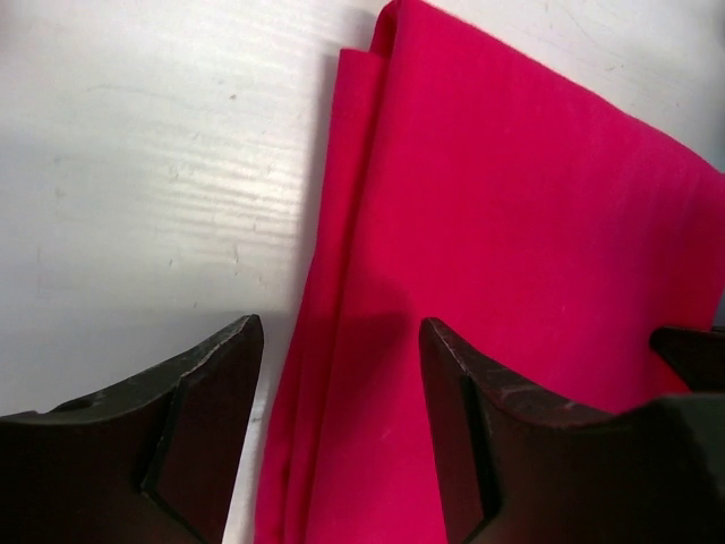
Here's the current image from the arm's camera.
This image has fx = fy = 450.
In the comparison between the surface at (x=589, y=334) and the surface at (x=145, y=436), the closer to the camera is the surface at (x=145, y=436).
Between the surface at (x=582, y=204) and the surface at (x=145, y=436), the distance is 7.5 inches.
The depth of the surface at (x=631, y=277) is 8.6 inches.
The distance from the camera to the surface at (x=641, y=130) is 7.8 inches.
